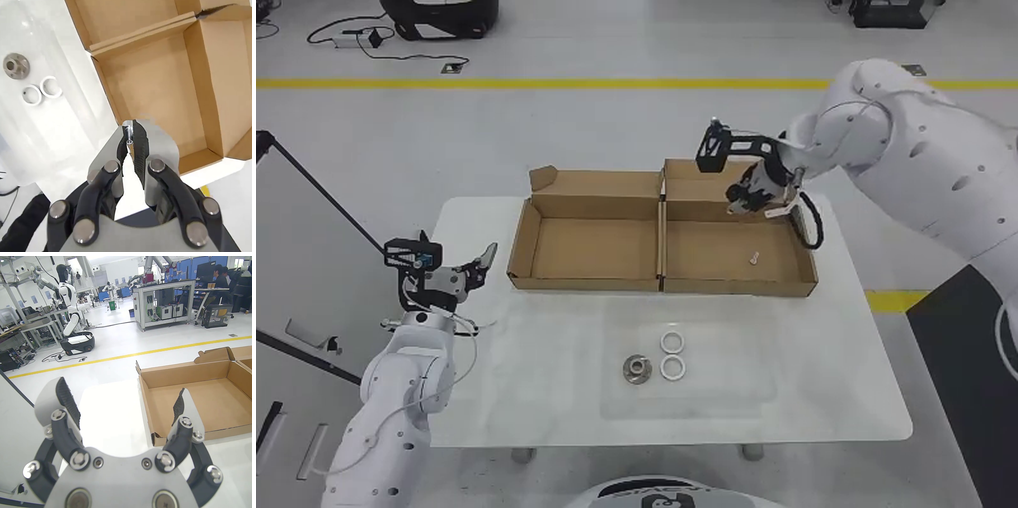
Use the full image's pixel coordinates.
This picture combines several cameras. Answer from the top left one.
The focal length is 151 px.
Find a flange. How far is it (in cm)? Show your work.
Location: (15, 65)
Endpoints: (16, 53), (16, 79)
Apparent size = 79 - 53 = 26 px
Actual size ≈ 5.6 cm
Distance from the camera = focal length × actual size / apparent size = 151 × 5.6 / 26 = 32.5 cm
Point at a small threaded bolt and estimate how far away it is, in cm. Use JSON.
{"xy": [128, 126], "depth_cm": 12.9}
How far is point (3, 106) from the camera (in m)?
0.34
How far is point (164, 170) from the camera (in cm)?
8.5
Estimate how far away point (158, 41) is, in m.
0.34
